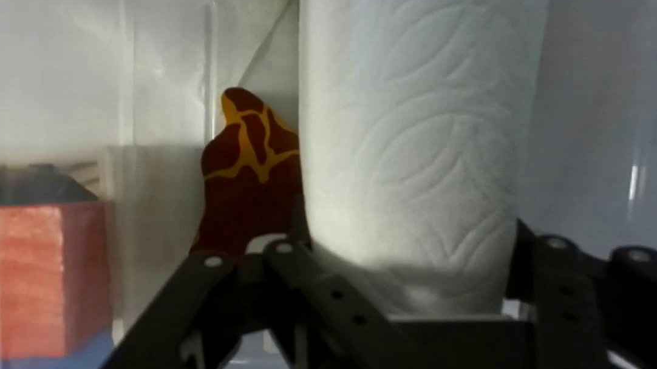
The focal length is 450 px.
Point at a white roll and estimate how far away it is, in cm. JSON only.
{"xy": [422, 14], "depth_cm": 10.9}
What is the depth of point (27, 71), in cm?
19.0
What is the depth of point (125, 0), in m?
0.19
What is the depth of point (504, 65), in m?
0.11
